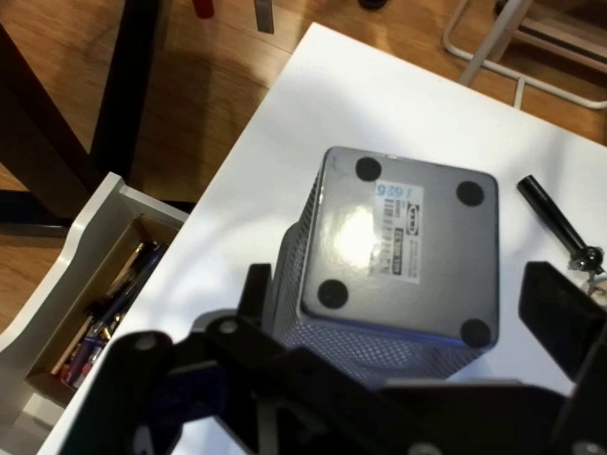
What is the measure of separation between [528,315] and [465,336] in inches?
0.84

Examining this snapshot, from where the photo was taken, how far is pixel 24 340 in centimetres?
52.7

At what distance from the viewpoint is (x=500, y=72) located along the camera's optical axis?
4.166ft

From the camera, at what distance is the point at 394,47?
4.329ft

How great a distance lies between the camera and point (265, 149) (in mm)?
309

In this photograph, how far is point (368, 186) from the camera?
176 mm

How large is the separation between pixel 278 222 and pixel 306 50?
13.8 cm

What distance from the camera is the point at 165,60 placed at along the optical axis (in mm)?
1240

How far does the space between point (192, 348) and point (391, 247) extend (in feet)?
0.270

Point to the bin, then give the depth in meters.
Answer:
(398, 252), 0.167 meters

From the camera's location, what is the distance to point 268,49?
128.3 cm

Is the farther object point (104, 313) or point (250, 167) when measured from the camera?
point (104, 313)

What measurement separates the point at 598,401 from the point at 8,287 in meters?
1.165

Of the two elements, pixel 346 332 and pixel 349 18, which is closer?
pixel 346 332

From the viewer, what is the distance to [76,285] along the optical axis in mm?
573

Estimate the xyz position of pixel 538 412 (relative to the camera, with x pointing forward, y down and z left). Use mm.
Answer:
(87, 35, -44)

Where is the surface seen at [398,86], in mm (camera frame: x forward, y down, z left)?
(333, -101, -68)

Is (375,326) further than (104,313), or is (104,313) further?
(104,313)
